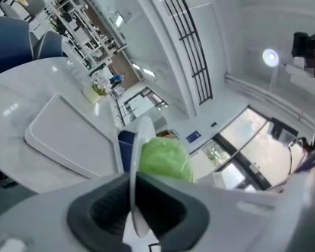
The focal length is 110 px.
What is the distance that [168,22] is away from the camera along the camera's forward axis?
2308 millimetres

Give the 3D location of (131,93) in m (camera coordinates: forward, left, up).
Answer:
(6.623, 1.567, 1.968)

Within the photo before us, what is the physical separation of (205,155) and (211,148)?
34.9cm

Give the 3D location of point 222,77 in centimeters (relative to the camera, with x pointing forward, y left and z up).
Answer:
(462.1, -288.0, 201.0)

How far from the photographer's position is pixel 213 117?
434.9cm

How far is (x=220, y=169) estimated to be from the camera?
3459 mm

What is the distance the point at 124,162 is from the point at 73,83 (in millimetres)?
606

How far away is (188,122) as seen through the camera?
15.181ft

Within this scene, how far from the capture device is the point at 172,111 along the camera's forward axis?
5297 mm

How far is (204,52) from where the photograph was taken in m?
3.561

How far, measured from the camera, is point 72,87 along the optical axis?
0.524 metres

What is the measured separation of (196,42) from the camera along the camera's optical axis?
319.8 cm

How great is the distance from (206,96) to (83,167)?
5.171 metres

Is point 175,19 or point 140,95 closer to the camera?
point 175,19

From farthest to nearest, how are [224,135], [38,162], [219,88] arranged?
[219,88], [224,135], [38,162]

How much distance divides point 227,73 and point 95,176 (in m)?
5.965

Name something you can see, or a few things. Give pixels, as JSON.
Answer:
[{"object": "green vegetable", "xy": [165, 158]}]

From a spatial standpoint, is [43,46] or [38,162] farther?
[43,46]
